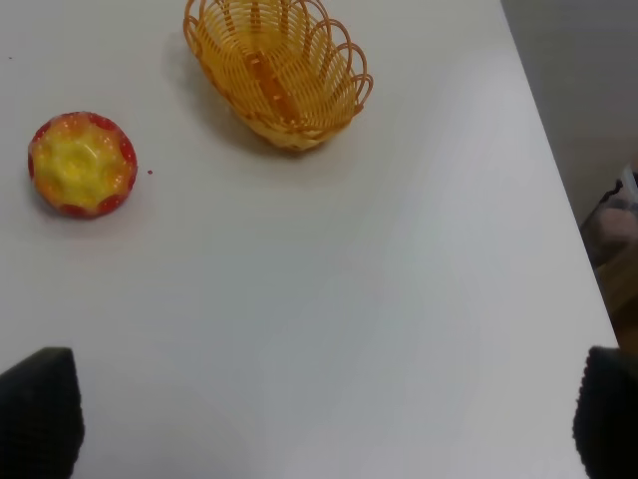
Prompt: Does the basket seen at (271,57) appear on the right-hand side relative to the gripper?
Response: nope

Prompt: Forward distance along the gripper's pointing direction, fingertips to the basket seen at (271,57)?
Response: ~43.8 cm

